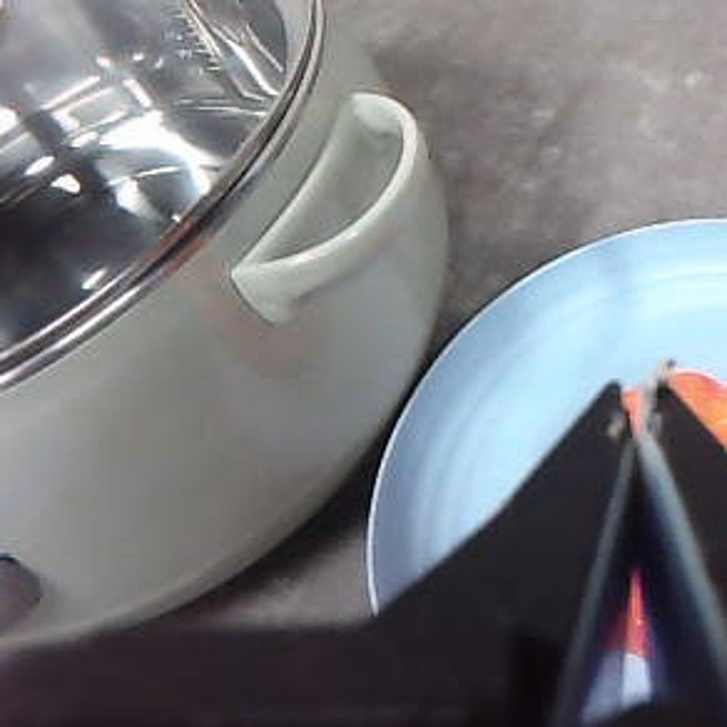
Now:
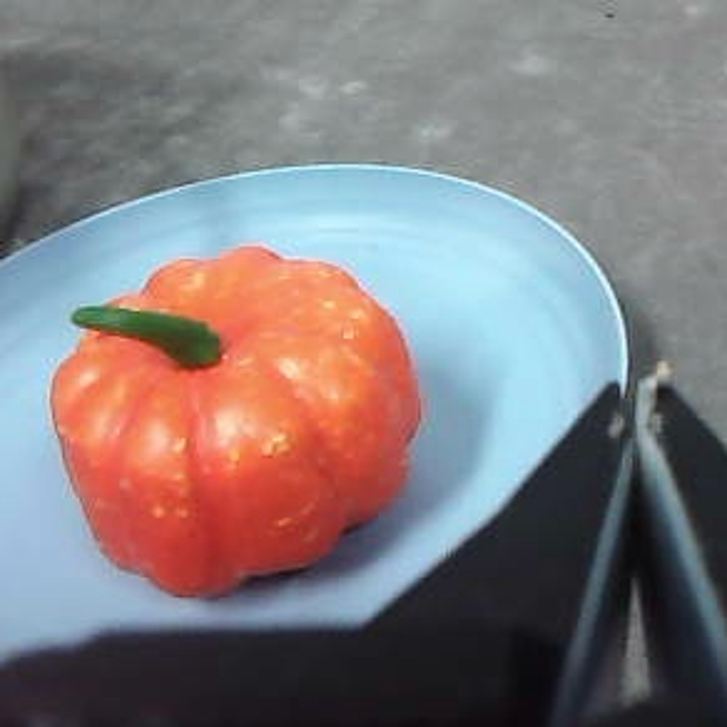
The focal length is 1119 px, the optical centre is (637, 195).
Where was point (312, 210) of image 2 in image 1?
[697, 257]
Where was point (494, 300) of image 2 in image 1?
out of view
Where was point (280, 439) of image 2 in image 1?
out of view
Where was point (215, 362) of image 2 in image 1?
hidden
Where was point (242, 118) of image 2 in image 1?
[602, 122]
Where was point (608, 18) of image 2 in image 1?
out of view
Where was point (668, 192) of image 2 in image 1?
out of view
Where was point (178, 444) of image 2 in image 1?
hidden
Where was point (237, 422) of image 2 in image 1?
hidden
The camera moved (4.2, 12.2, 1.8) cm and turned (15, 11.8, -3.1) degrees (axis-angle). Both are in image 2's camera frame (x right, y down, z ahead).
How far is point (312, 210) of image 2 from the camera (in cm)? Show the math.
In image 1: (697, 257)
Lens distortion: small
Without the rotation = (697, 257) rotated by (-15, -11.8, 3.1) degrees = (449, 563)
Shift in y = 563 - 210 = 353 px
Pixels from centre = 563 - 195 = 368 px
Depth = (focal length * move down - pixels from centre * move ahead) / shift = (1119 * 12.2 - 368 * 1.8) / 353 = (13651.8 - 662.4) / 353 = 12989.4 / 353 = 36.8 cm
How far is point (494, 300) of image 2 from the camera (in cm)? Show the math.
In image 1: out of view, so can't triangulate
Depth ≈ 33.8 cm
